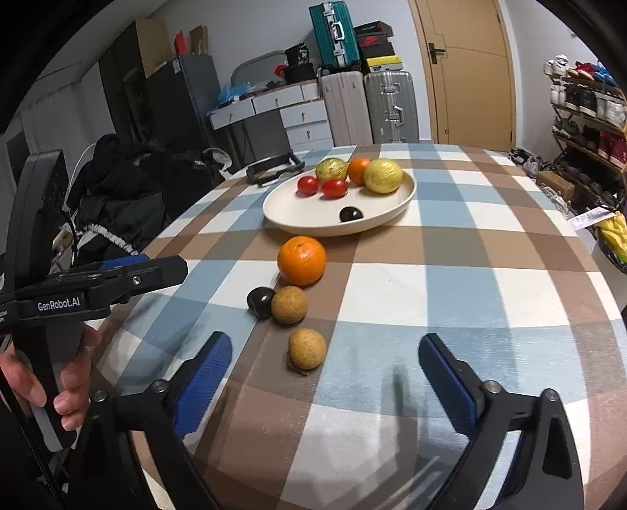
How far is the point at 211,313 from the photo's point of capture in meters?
0.213

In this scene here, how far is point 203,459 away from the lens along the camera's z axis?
10.7 cm

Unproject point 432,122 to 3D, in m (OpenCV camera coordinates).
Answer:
(1.087, -1.502, 1.909)

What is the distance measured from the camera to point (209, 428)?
0.411 feet

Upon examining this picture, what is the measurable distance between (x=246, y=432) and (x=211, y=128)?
8.314 ft

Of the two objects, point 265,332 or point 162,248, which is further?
point 162,248

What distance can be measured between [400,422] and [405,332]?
66 mm

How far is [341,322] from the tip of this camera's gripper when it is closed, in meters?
0.051

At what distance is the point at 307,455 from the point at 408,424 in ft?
0.200

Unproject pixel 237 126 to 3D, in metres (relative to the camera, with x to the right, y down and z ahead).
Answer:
(-0.971, -1.604, 2.193)

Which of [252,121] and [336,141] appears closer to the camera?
[336,141]

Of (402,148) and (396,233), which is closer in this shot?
(396,233)

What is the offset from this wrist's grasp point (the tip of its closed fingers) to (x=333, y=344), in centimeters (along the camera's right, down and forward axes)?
(0.5, 1.5, 3.7)

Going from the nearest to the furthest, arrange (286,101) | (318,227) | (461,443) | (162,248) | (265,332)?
1. (461,443)
2. (265,332)
3. (318,227)
4. (162,248)
5. (286,101)

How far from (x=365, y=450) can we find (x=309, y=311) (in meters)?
0.116

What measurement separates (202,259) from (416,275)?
0.263 meters

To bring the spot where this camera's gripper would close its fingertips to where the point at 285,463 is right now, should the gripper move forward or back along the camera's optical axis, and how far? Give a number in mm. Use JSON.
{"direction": "back", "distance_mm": 24}

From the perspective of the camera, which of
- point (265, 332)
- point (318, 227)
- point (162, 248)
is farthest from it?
point (162, 248)

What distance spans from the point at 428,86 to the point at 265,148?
1.864 metres

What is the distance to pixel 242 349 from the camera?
0.576ft

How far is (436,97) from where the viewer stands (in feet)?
5.607

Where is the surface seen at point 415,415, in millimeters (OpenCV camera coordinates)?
(53, 84, 115)

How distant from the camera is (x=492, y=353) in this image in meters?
0.129

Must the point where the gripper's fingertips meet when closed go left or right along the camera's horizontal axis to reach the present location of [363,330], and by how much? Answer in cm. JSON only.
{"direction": "right", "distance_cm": 2.7}

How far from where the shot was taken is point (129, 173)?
1.845 feet

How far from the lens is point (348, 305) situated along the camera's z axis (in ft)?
0.627

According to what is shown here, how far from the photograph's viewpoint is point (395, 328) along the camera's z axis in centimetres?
16.5
